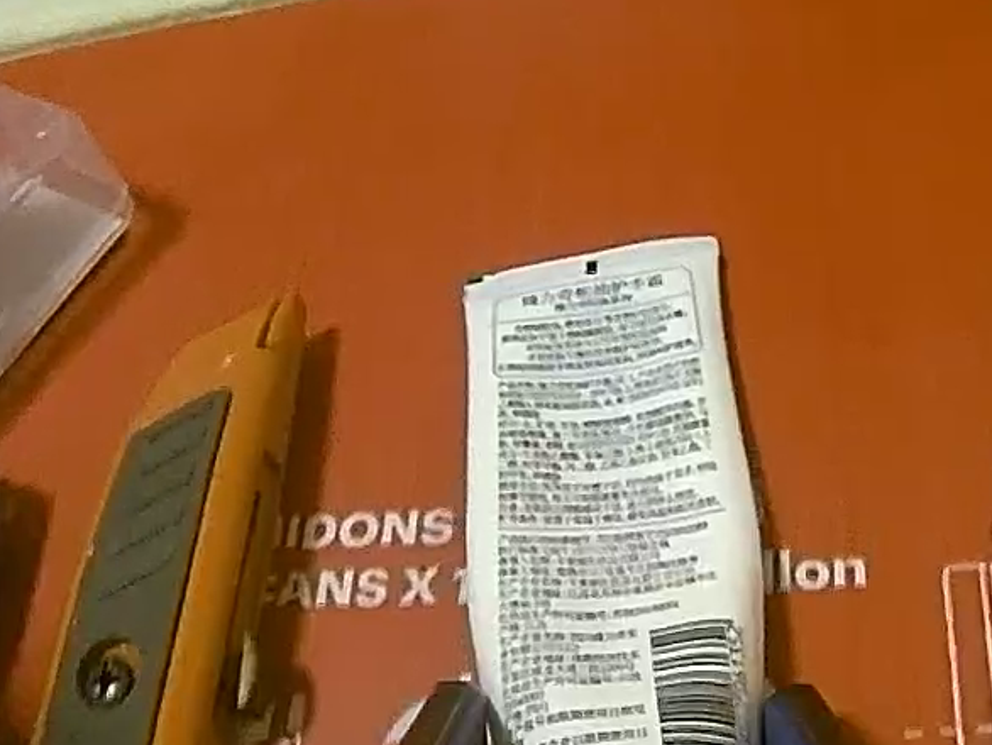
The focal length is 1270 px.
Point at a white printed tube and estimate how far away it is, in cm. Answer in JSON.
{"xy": [611, 512], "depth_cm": 17.6}
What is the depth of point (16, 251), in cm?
23.8
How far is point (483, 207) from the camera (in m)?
0.243
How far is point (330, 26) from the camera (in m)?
0.286
